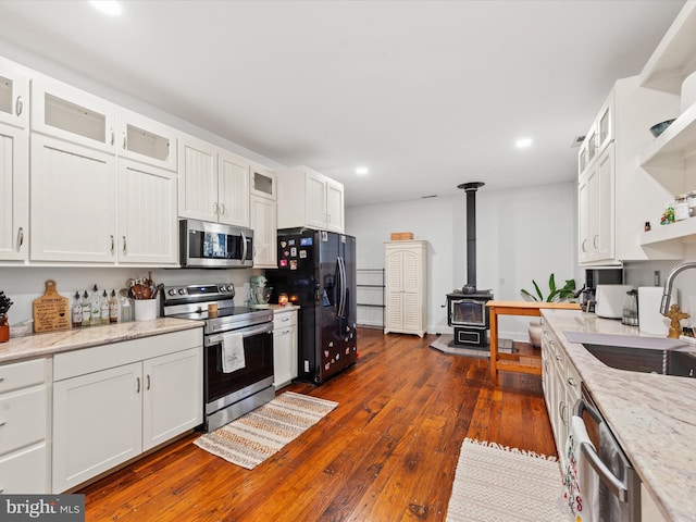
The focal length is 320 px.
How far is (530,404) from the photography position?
2.97 meters

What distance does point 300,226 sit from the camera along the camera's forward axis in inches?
142

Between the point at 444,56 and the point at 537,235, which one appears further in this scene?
the point at 537,235

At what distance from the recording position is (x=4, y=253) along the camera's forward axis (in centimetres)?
172

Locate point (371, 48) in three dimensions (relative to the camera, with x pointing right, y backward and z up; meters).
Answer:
(0.15, -2.04, 1.36)

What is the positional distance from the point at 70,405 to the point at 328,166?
3.61m

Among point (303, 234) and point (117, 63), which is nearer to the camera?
point (117, 63)

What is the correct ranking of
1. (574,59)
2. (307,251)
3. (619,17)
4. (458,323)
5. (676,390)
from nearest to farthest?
(676,390) < (619,17) < (574,59) < (307,251) < (458,323)

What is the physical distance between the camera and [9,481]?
153 centimetres

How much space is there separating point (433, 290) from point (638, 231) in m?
4.50

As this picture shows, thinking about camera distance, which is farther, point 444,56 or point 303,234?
point 303,234

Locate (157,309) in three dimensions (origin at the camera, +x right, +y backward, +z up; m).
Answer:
(-1.62, -2.69, -0.41)

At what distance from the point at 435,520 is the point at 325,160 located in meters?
3.70

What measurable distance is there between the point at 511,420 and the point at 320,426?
5.25ft

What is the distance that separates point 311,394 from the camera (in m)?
3.26

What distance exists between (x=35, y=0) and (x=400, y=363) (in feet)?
14.7

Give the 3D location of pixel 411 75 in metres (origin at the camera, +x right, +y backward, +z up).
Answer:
(0.46, -2.32, 1.35)

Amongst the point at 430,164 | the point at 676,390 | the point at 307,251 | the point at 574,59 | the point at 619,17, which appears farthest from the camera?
the point at 430,164

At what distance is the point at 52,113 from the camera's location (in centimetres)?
205

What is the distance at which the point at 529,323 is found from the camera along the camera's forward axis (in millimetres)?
5496

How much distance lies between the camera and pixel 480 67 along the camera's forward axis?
223 centimetres

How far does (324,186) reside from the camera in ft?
13.1

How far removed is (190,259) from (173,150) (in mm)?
896
